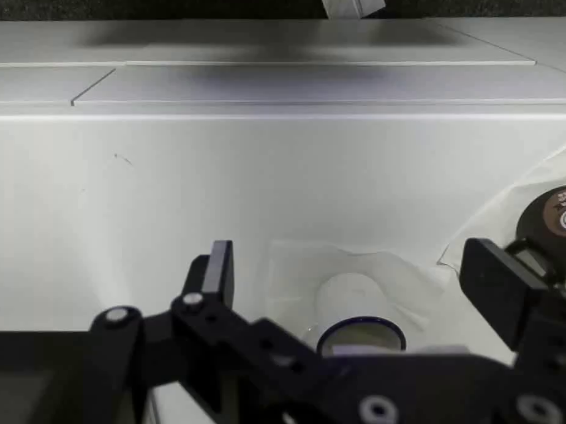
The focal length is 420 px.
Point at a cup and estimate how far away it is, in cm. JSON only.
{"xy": [357, 330], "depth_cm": 43.6}
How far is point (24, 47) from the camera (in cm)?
69.2
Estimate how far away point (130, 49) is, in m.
0.678
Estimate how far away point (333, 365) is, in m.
0.084
